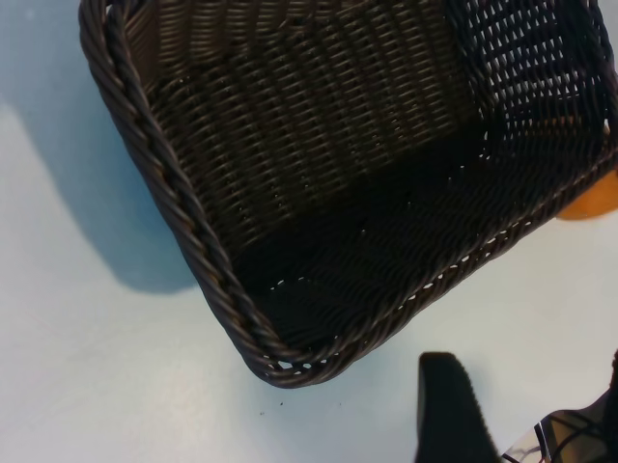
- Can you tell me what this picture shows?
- An empty dark brown woven basket sits on a pale surface, with something orange partly hidden behind it and dark gripper parts at the lower right.
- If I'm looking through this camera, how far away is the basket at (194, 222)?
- I'd estimate 18.7 cm.
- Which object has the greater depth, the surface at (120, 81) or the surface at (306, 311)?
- I'd go with the surface at (306, 311).
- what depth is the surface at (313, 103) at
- It's roughly 27.1 cm from the lens.
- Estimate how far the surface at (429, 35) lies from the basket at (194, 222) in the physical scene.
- 19.9 cm
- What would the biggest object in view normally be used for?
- Holding or carrying things
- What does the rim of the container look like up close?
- It is made of dark strands twisted together like a thick rope or braid.
